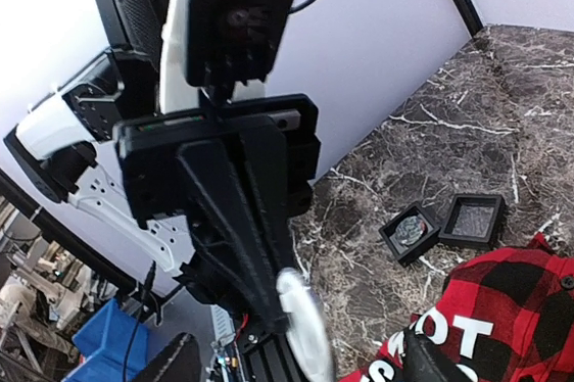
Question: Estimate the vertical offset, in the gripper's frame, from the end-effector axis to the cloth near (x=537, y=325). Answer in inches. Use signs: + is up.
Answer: -3.0

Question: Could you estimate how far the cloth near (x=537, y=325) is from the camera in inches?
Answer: 6.9

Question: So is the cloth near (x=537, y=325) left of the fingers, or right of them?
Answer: right

